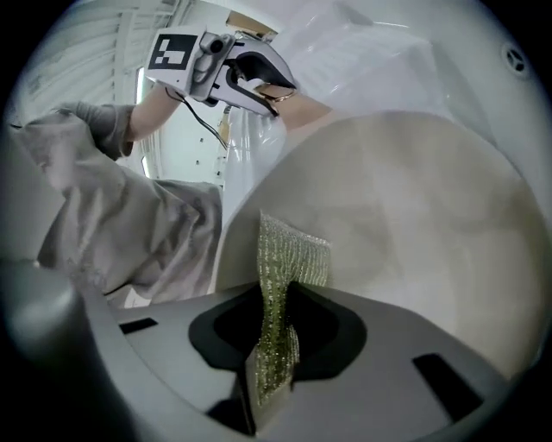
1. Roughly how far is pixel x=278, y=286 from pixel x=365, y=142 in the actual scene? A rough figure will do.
My estimate is 16cm.
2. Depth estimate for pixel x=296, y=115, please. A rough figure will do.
Around 11cm.
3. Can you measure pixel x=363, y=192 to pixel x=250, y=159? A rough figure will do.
Roughly 16cm.
